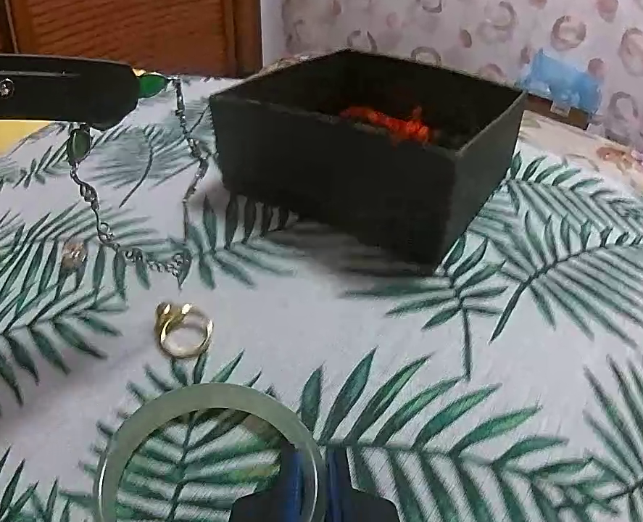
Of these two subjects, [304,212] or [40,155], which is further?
[40,155]

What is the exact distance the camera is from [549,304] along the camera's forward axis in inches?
7.02

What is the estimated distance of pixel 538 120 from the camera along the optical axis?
1.19 metres

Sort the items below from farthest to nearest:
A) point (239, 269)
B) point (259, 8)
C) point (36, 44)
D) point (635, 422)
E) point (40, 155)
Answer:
point (259, 8), point (36, 44), point (40, 155), point (239, 269), point (635, 422)

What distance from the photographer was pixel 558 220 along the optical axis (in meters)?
0.23

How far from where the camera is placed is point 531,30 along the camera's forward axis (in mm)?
1655

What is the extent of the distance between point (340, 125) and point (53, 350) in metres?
0.15

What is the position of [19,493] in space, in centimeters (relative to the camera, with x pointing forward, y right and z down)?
(11.0, -10.4, 7.3)

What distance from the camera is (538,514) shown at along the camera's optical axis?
109 mm

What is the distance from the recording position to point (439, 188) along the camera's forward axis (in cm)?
16.7

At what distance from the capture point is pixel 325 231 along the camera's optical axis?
0.21m

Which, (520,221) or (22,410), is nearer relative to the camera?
(22,410)

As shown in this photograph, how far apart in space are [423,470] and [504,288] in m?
0.10

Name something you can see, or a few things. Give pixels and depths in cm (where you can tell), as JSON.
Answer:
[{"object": "chain", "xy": [98, 224]}, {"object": "gold ring", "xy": [184, 330]}, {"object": "small earring", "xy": [72, 253], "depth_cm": 20.9}, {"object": "pale green jade bangle", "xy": [136, 436]}, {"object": "palm-leaf tablecloth", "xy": [570, 369], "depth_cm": 15.1}]

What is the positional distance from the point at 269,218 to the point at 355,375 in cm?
10.3

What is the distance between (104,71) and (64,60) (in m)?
0.01

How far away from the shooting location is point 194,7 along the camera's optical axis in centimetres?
111.7

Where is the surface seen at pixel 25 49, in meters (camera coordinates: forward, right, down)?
(0.708, -0.598, -0.480)
